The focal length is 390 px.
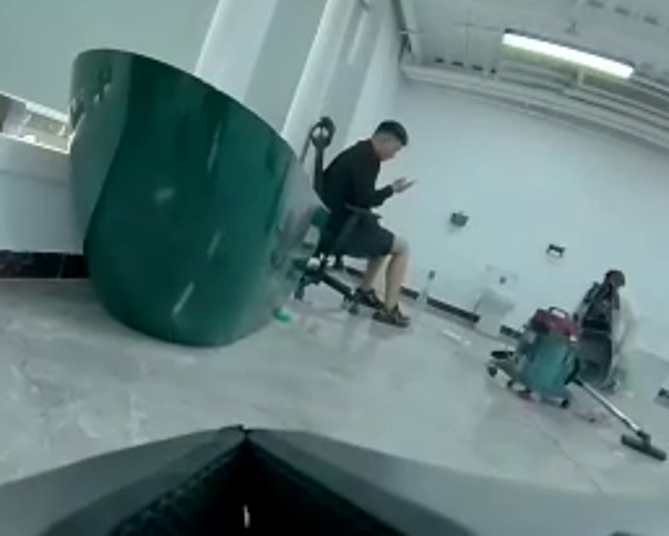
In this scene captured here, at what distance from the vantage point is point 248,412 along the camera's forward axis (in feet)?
2.923

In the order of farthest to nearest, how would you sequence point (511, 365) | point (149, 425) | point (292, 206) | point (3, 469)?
point (511, 365) → point (292, 206) → point (149, 425) → point (3, 469)

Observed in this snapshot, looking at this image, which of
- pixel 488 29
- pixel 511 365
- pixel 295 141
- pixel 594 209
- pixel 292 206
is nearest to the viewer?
pixel 292 206

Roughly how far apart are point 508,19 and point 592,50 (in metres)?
0.881

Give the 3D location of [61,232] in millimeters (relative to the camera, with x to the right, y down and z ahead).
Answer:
(-904, -108, 1102)

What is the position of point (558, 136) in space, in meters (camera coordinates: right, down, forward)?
(2.741, -1.510, 4.461)

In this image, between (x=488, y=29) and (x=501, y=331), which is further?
(x=501, y=331)

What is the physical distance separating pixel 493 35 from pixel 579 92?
1.193 m

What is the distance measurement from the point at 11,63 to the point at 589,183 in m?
5.384

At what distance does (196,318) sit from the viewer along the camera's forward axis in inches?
41.36

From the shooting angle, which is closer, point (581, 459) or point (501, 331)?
point (581, 459)

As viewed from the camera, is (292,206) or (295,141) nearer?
(292,206)

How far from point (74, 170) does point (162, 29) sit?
953 millimetres

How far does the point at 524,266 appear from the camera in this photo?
4628mm

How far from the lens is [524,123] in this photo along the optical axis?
454.6 centimetres

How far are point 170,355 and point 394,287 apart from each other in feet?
6.472

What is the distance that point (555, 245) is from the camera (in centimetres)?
453.4

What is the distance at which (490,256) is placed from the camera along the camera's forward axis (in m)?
4.714

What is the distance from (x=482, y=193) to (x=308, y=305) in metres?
3.227

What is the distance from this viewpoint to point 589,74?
3714 millimetres

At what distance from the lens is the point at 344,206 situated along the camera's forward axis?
2.444 m

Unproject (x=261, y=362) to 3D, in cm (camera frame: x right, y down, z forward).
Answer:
(-22.2, 30.3, 121.4)

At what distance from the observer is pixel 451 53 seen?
4.526 meters
